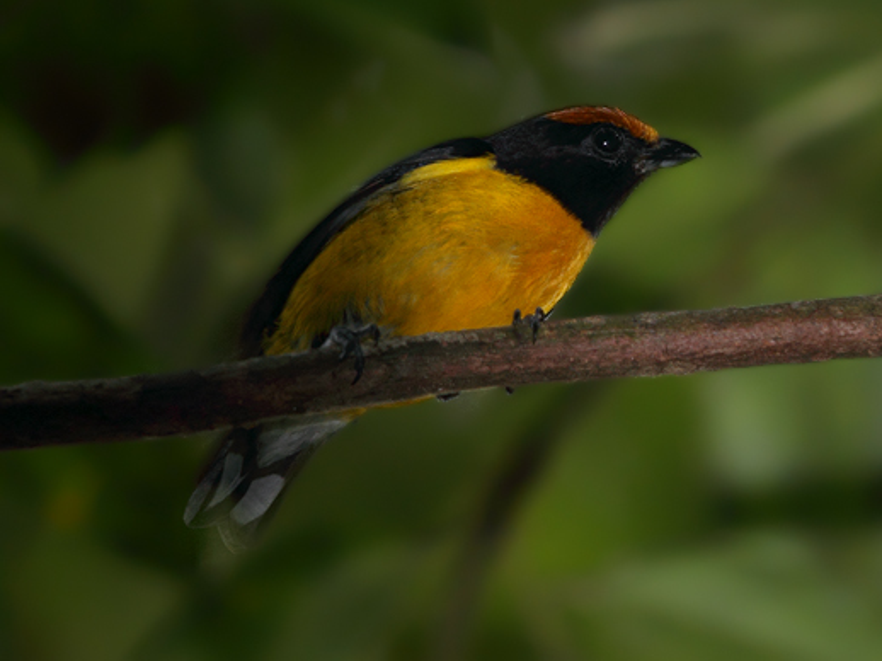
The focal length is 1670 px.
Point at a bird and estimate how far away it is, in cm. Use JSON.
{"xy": [429, 270], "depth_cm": 26.2}
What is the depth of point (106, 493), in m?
0.345
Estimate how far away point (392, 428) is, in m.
0.373
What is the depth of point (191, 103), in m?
0.379
